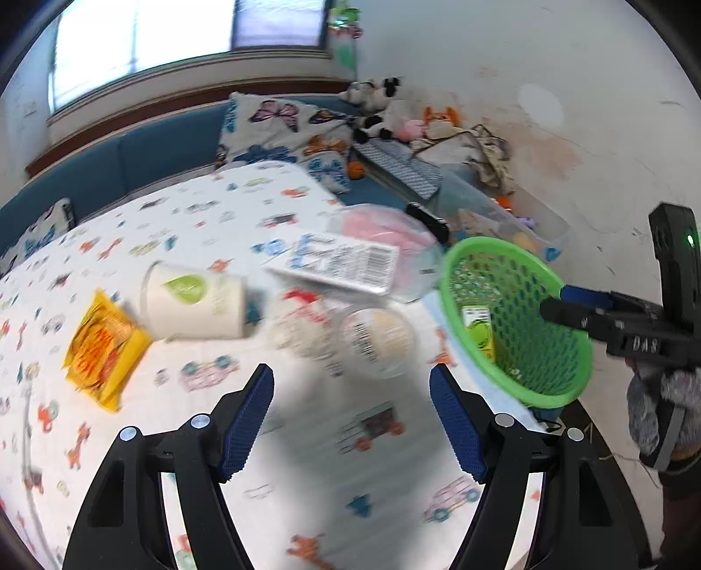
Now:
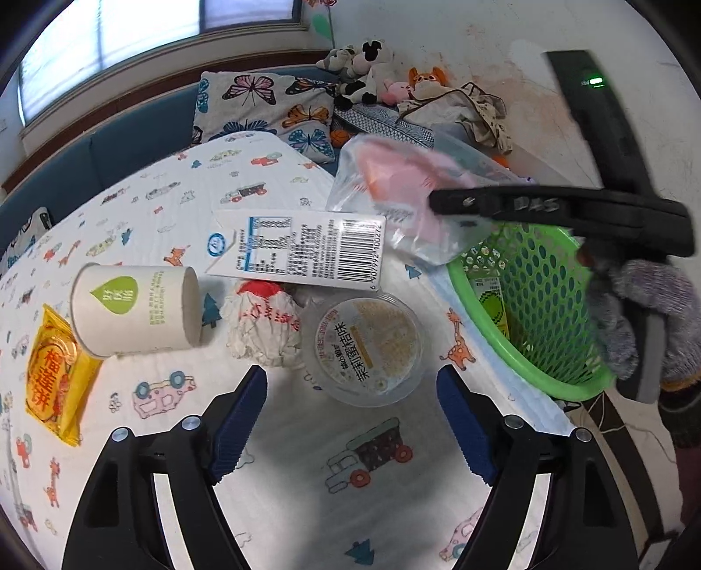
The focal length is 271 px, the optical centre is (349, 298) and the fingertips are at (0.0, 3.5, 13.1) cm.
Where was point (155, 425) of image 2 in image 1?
[199, 398]
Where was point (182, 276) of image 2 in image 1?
[239, 282]
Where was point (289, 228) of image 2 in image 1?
[333, 245]
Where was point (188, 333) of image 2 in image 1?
[238, 327]
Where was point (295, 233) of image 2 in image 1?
[337, 248]
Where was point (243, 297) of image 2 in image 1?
[289, 301]
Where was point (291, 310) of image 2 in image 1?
[325, 313]
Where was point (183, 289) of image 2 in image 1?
[240, 292]
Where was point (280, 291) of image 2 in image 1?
[318, 299]
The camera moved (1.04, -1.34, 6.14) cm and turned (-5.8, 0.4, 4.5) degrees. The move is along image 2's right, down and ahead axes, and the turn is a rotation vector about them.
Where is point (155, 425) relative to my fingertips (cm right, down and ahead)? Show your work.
Same point in image 1: (199, 398)
Lens distortion: too large to triangulate
Depth by eye ≈ 12.8 cm
Right of the camera ≈ -12.7 cm
Down from the camera ≈ 8.3 cm
Offset = (right, down, depth) - fingertips = (-12.7, 8.3, 12.8) - (0.0, 3.5, 13.1) = (-12.7, 4.8, -0.3) cm
Between the fingers? no
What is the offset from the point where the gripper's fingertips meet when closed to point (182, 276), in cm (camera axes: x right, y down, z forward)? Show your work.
Same point in image 1: (239, 282)
Lens distortion: too large to triangulate
Depth by eye ≈ 13.7 cm
Right of the camera ≈ -9.8 cm
Down from the camera ≈ -1.3 cm
Offset = (right, down, depth) - fingertips = (-9.8, -1.3, 13.7) - (0.0, 3.5, 13.1) = (-9.8, -4.8, 0.6) cm
Between the fingers? no
